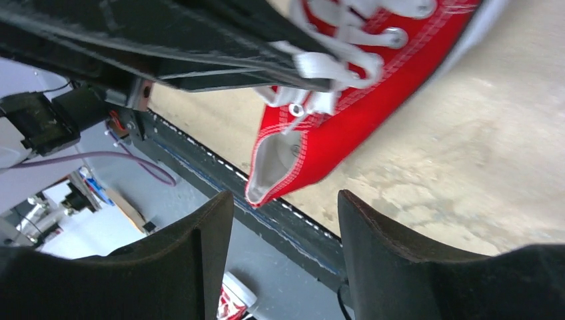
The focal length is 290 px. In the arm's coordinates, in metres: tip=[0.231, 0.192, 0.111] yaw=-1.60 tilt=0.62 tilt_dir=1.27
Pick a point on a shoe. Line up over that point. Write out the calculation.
Shoe: at (397, 40)
Spot straight below the gripper: (338, 137)
Offset right in the image ≈ 0.023 m
Offset up in the image ≈ 0.066 m
Image right, in the arm's axes = (cos(yaw), sin(yaw)) = (cos(-1.60), sin(-1.60)) = (-0.029, -1.000)
Image up, in the arm's axes = (-sin(yaw), cos(yaw)) = (1.000, -0.029)
Move = offset right × image right + offset up × image up = 0.023 × (-0.029, -1.000) + 0.066 × (1.000, -0.029) = (0.065, -0.025) m
Target = tip + move = (0.231, 0.192) + (0.065, -0.025) = (0.296, 0.167) m
Length of the move = √(0.065² + (-0.025)²) = 0.070 m
Lined up to begin with (within 0.02 m)? 0.070 ≥ 0.02, so no
